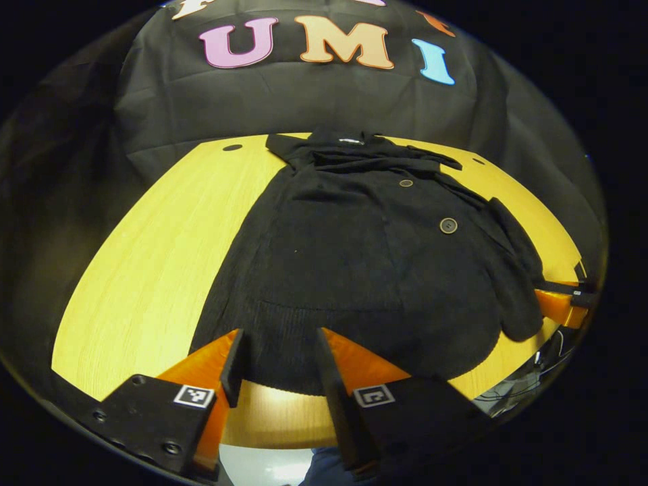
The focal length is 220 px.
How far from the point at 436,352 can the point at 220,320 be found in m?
0.15

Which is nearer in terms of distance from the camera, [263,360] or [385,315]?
[263,360]

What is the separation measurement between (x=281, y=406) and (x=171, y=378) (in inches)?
2.61

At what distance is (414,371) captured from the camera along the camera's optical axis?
0.340 ft

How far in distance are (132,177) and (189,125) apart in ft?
1.14

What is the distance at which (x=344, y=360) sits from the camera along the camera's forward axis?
3.75 inches

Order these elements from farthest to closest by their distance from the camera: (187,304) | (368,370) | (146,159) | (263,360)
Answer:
(146,159) > (187,304) > (263,360) > (368,370)

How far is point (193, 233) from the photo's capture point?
193 mm

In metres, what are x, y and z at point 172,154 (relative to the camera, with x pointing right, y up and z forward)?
(-0.579, 0.410, 0.624)

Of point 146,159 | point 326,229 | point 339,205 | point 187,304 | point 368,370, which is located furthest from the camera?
point 146,159

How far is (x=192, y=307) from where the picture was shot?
0.13 metres

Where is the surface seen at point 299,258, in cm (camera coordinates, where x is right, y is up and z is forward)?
(-2.0, -1.5, 17.7)

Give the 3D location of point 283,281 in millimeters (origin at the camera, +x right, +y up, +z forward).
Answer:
(-30, -33, 157)

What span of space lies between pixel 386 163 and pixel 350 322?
0.28 m

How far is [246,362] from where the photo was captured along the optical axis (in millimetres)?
106

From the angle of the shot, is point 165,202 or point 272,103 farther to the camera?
point 272,103

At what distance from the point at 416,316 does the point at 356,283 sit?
5.4 cm

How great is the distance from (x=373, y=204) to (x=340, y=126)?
655 millimetres

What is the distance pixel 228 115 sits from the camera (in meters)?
0.60

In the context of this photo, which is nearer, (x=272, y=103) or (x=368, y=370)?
(x=368, y=370)

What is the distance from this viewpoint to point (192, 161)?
1.224 feet

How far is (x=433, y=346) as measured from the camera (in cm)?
11.6

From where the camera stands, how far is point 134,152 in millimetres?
534
